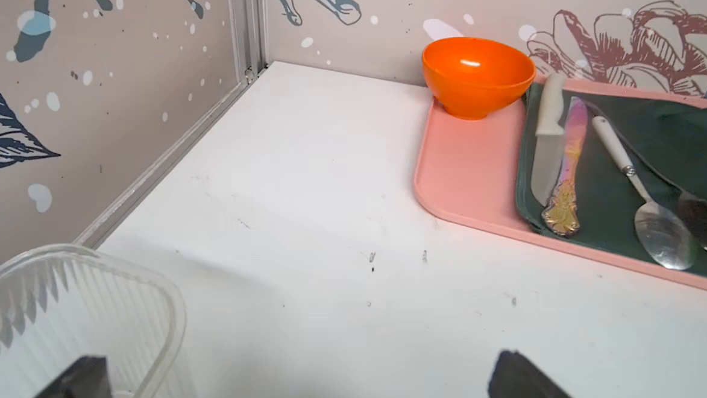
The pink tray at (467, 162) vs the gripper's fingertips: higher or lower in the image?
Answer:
Higher.
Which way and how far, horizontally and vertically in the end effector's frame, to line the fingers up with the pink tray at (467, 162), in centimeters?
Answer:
Right by 15.8 centimeters, then down by 10.3 centimeters.
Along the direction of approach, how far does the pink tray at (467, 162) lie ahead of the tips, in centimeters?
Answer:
27.4 centimeters.
